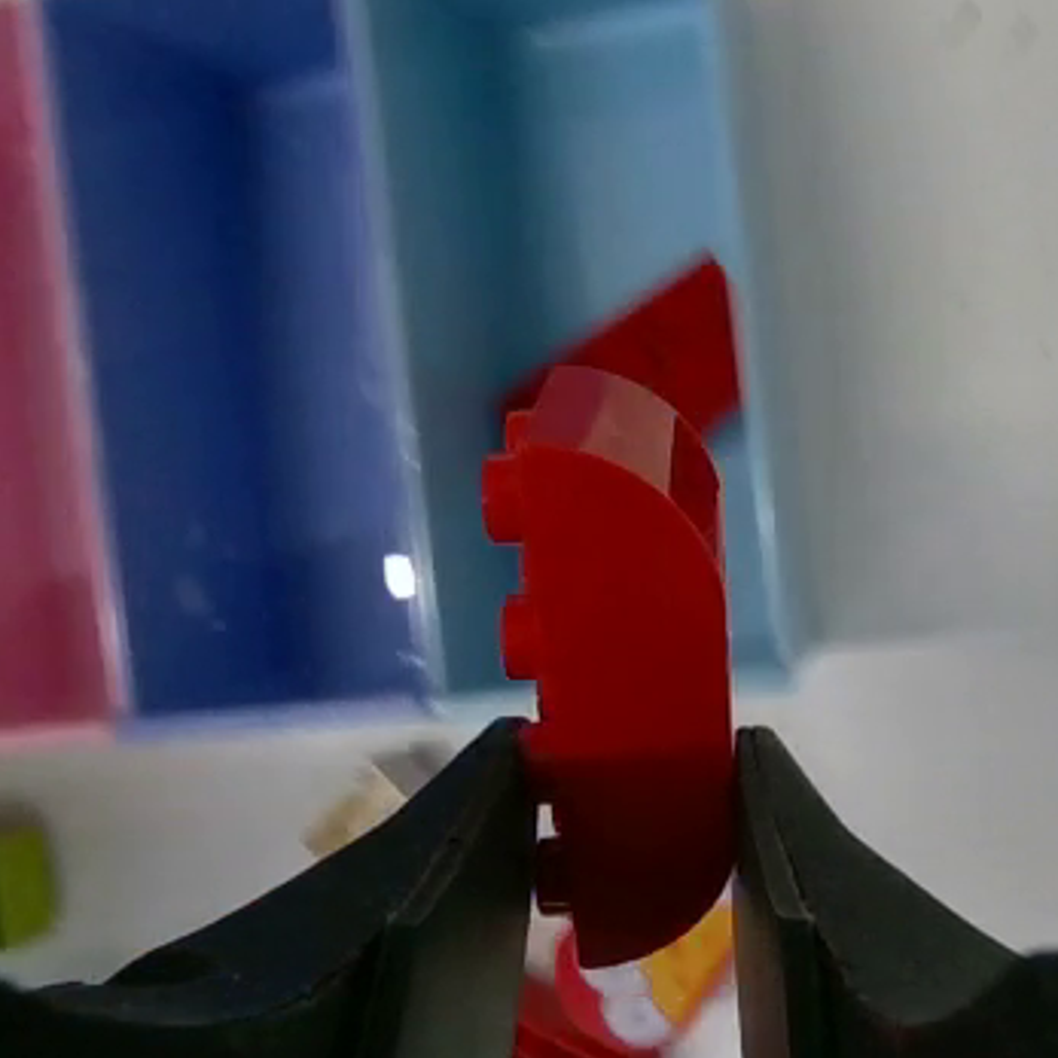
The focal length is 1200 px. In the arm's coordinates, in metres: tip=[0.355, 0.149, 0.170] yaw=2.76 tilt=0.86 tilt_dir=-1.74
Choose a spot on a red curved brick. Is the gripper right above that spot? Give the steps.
Red curved brick: pixel (623, 608)
Spot straight below the gripper: (632, 751)
Gap right in the image ≈ 0.005 m
Gap up in the image ≈ 0.019 m
Image right, in the arm's axes = (cos(yaw), sin(yaw)) = (cos(2.76), sin(2.76)) = (-0.928, 0.372)
Image up, in the arm's axes = (-sin(yaw), cos(yaw)) = (-0.372, -0.928)
Move = gap right · image right + gap up · image up = 0.005 · (-0.928, 0.372) + 0.019 · (-0.372, -0.928) = (-0.012, -0.016) m
New position = tip + move = (0.355, 0.149) + (-0.012, -0.016) = (0.343, 0.133) m
Distance to move = √((-0.012)² + (-0.016)²) = 0.02000 m
Lined up (within 0.02 m)? 0.02000 ≥ 0.02, so no
